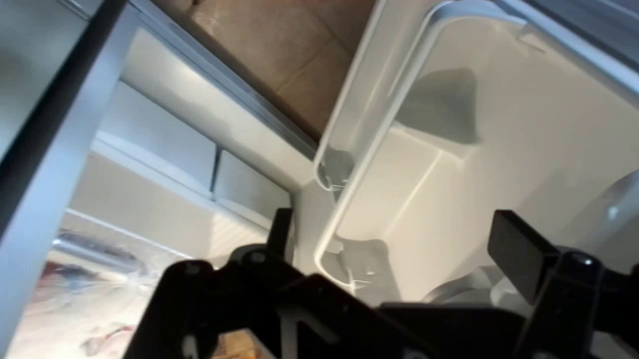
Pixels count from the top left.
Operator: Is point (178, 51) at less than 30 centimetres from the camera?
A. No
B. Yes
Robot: A. No
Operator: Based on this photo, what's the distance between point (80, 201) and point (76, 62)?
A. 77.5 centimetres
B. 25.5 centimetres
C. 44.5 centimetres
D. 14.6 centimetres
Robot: B. 25.5 centimetres
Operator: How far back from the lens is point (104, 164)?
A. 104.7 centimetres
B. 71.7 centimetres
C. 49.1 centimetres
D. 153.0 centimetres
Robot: B. 71.7 centimetres
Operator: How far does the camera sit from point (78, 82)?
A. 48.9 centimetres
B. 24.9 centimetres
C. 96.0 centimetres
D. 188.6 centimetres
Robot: A. 48.9 centimetres
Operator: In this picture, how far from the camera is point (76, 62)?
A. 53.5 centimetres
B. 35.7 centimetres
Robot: A. 53.5 centimetres
